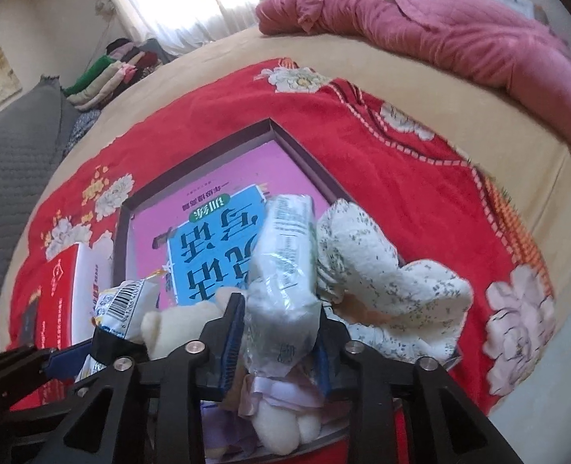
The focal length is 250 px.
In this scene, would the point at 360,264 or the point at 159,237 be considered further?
the point at 159,237

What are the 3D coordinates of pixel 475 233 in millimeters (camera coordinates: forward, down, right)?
(156, 1, 155)

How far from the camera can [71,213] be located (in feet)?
1.320

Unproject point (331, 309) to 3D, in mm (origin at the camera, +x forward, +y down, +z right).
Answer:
(107, 35, 21)

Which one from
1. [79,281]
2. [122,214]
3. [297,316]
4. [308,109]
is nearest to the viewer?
[297,316]

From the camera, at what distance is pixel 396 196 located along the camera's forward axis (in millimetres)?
190

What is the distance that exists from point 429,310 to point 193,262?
0.650 ft

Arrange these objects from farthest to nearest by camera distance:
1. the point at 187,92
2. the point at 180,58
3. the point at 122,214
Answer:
1. the point at 180,58
2. the point at 187,92
3. the point at 122,214

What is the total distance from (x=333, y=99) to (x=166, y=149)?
0.958 feet

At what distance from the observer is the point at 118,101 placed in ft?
3.536

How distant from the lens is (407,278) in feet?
0.287

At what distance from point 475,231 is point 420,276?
124 mm

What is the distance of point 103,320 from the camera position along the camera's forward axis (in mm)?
103

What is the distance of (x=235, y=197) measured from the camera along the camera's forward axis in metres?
0.253

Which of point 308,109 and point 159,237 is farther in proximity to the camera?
point 308,109

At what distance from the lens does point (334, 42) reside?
1.825ft

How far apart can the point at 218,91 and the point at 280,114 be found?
0.225m

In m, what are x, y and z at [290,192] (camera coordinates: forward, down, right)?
(0.235, -0.038, 0.005)

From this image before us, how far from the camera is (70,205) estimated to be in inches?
16.54

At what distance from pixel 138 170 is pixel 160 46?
7.846 ft

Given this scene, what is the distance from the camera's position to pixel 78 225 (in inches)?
14.18

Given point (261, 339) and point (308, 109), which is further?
point (308, 109)

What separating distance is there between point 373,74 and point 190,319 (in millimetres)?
480
